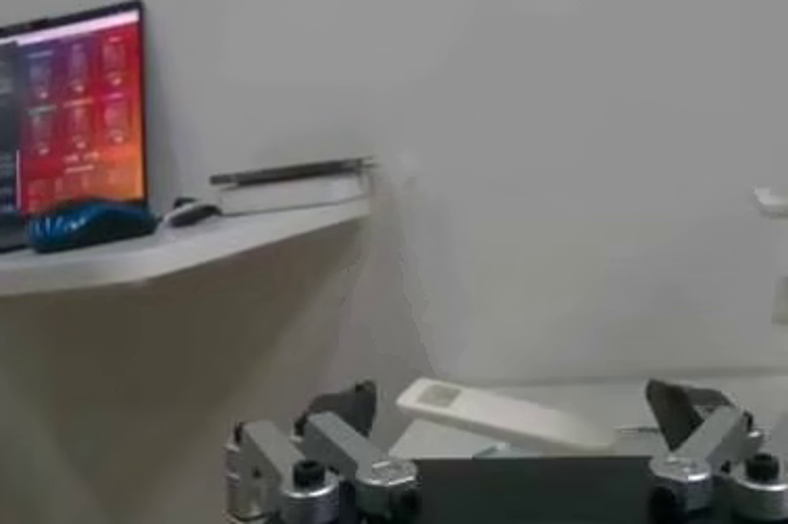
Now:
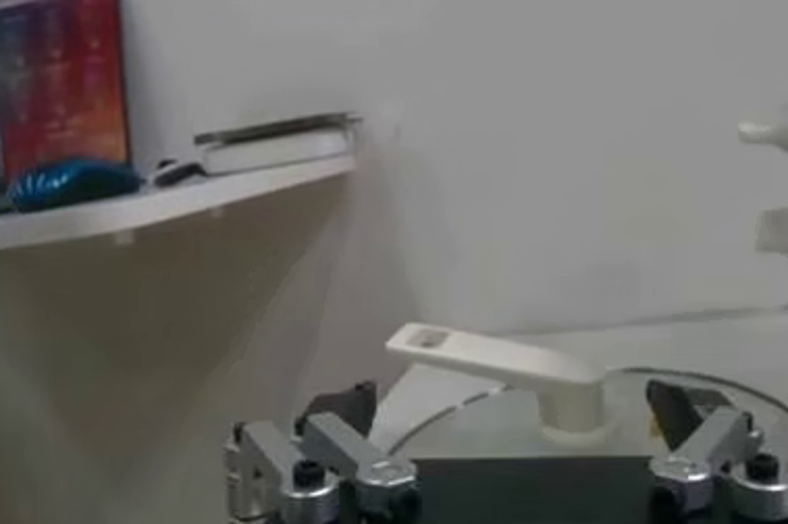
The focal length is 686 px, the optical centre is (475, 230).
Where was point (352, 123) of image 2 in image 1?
[368, 168]
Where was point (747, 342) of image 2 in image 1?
[760, 403]
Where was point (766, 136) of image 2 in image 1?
[784, 209]
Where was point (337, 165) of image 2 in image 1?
[351, 211]
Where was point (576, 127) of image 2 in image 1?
[591, 180]
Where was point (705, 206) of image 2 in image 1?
[719, 263]
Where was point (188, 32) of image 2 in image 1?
[209, 73]
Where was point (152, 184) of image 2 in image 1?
[168, 223]
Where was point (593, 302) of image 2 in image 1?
[604, 355]
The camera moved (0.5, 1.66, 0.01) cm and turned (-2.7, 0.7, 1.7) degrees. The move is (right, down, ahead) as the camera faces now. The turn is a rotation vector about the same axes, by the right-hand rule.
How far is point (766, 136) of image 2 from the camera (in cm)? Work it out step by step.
Same point in image 1: (784, 209)
Lens distortion: small
Corrected for the turn = (784, 209) rotated by (2.7, -0.7, -1.7) degrees = (774, 168)
Shift in y = 168 − 136 = 32 px
Pixels from centre = 168 − 230 = -62 px
Depth = (focal length × move down − pixels from centre × move ahead) ÷ shift = (686 × 1.66 − (-62) × 0.01) ÷ 32 = (1138.76 − (-0.62)) ÷ 32 = 1139.38 ÷ 32 = 35.6 cm
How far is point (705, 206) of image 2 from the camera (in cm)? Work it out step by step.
Same point in image 1: (719, 263)
Lens distortion: small
Corrected for the turn = (719, 263) rotated by (2.7, -0.7, -1.7) degrees = (710, 223)
Shift in y = 223 − 206 = 17 px
Pixels from centre = 223 − 230 = -7 px
Depth = (focal length × move down − pixels from centre × move ahead) ÷ shift = (686 × 1.66 − (-7) × 0.01) ÷ 17 = (1138.76 − (-0.07)) ÷ 17 = 1138.83 ÷ 17 = 67.0 cm
